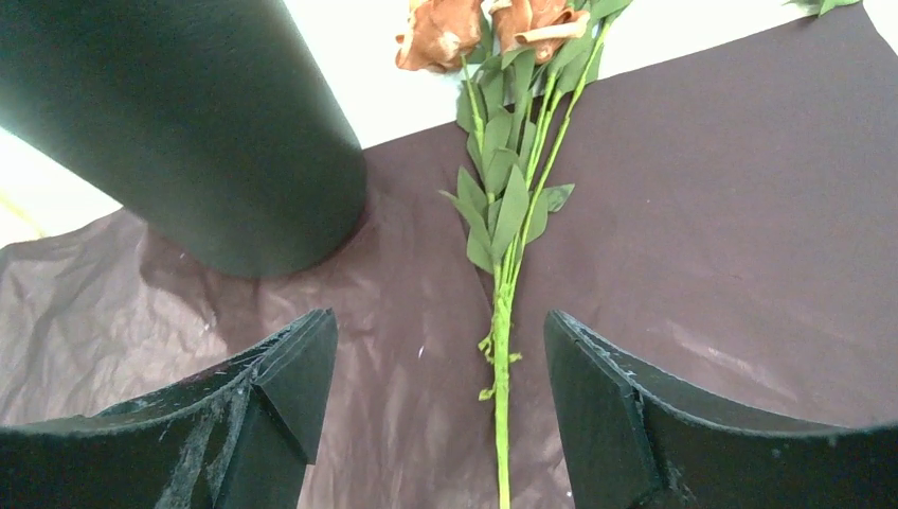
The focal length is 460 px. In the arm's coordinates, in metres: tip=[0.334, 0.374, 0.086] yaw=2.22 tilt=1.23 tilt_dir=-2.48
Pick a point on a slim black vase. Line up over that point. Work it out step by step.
Slim black vase: pixel (166, 92)
Spot straight below the gripper: (443, 352)
Error right in the picture ≈ -0.066 m
Error up in the picture ≈ 0.047 m
Picture right, in the arm's axes = (cos(yaw), sin(yaw)) = (cos(2.22), sin(2.22)) = (-0.605, 0.797)
Picture up, in the arm's axes = (-sin(yaw), cos(yaw)) = (-0.797, -0.605)
Move = error right * picture right + error up * picture up = -0.066 * (-0.605, 0.797) + 0.047 * (-0.797, -0.605) = (0.002, -0.081) m
Goal = tip + move = (0.334, 0.374) + (0.002, -0.081) = (0.336, 0.293) m
Distance to move = sqrt(0.002^2 + (-0.081)^2) = 0.081 m
Lined up to begin with (within 0.02 m)? 0.081 >= 0.02, so no
